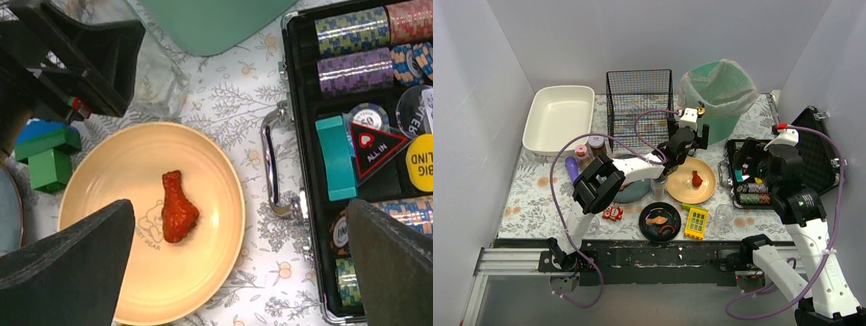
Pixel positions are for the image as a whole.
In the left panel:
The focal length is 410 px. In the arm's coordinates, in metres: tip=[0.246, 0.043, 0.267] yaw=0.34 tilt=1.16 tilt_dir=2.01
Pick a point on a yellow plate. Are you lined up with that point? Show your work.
Yellow plate: at (150, 221)
Spot straight below the gripper: (302, 250)
Offset right in the image ≈ -0.156 m
Offset up in the image ≈ 0.032 m
Image right, in the arm's axes = (cos(yaw), sin(yaw)) = (cos(0.34), sin(0.34)) = (0.943, 0.333)
Image up, in the arm's axes = (-sin(yaw), cos(yaw)) = (-0.333, 0.943)
Move = offset right × image right + offset up × image up = -0.156 × (0.943, 0.333) + 0.032 × (-0.333, 0.943) = (-0.158, -0.022) m
Target = tip + move = (0.246, 0.043) + (-0.158, -0.022) = (0.088, 0.021) m
Length of the move = √((-0.158)² + (-0.022)²) = 0.160 m
Lined up (within 0.02 m)? 0.160 ≥ 0.02, so no
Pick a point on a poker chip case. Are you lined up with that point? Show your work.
Poker chip case: at (429, 111)
Spot straight below the gripper: (302, 250)
Offset right in the image ≈ 0.121 m
Offset up in the image ≈ 0.118 m
Image right, in the arm's axes = (cos(yaw), sin(yaw)) = (cos(0.34), sin(0.34)) = (0.943, 0.333)
Image up, in the arm's axes = (-sin(yaw), cos(yaw)) = (-0.333, 0.943)
Move = offset right × image right + offset up × image up = 0.121 × (0.943, 0.333) + 0.118 × (-0.333, 0.943) = (0.075, 0.152) m
Target = tip + move = (0.246, 0.043) + (0.075, 0.152) = (0.321, 0.195) m
Length of the move = √(0.075² + 0.152²) = 0.169 m
Lined up (within 0.02 m)? 0.169 ≥ 0.02, so no
